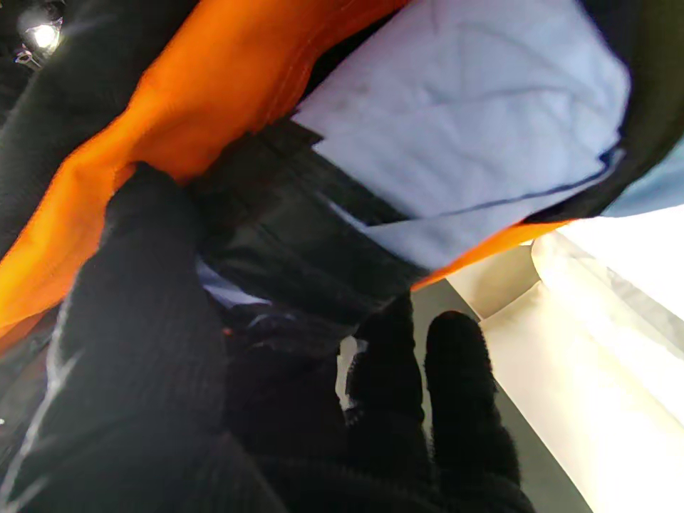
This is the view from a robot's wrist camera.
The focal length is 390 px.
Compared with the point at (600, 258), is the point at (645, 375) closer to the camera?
No.
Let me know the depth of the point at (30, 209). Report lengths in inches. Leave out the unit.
3.6
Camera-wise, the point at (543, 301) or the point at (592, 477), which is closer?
point at (592, 477)
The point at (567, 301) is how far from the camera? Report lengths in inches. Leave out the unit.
23.6
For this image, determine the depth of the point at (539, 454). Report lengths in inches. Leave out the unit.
21.2
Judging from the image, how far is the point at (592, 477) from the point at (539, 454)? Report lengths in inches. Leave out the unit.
2.3
